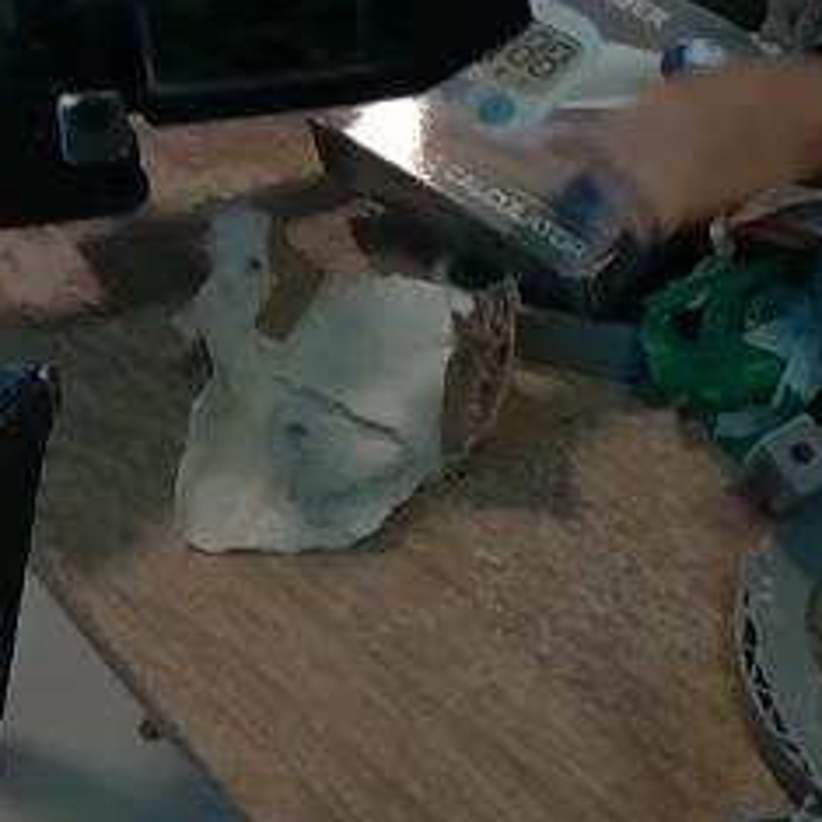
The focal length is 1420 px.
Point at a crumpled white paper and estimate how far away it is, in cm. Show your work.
Position in the image: (327, 393)
Opposite edges: (209, 373), (476, 447)
Apparent span = sqrt((476 - 209)^2 + (447 - 373)^2) = 277 px
True span ≈ 5.2 cm
Distance = focal length * true span / apparent span = 1420 * 5.2 / 277 = 26.7 cm
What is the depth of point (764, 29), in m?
0.292
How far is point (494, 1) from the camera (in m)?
0.275
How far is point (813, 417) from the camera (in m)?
0.234
